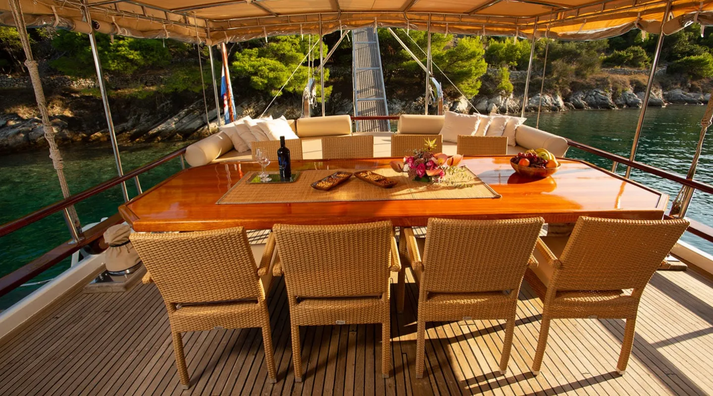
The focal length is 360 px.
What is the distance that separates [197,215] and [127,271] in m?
1.20

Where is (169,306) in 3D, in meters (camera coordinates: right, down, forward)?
(-0.79, 0.46, 1.50)

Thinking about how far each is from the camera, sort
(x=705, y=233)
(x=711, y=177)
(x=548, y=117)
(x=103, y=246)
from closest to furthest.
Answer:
(x=705, y=233) → (x=103, y=246) → (x=711, y=177) → (x=548, y=117)

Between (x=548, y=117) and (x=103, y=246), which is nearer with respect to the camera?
(x=103, y=246)

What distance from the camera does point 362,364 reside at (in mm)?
1711

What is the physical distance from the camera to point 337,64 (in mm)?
19828

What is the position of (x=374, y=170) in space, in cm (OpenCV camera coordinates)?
(12, -19, 240)

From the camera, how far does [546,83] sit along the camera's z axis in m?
24.4

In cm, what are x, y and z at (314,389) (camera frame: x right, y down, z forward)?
(-19, 85, 159)

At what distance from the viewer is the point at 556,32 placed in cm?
483

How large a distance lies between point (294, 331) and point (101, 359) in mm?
1070

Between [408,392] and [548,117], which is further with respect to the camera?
[548,117]

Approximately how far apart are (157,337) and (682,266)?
3.40 m

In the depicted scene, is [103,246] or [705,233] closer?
[705,233]

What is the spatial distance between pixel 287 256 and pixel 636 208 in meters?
1.62

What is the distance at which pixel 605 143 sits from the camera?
14.9 meters

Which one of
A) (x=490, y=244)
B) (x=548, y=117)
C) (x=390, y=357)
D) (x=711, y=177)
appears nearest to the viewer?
(x=490, y=244)

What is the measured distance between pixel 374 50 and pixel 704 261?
14.3 meters

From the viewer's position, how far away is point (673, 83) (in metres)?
24.1

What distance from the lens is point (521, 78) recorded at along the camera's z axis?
2344 centimetres

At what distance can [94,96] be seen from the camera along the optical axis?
609 inches

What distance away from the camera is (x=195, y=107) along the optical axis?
16.7 m

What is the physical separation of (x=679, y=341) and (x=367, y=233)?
1.81m
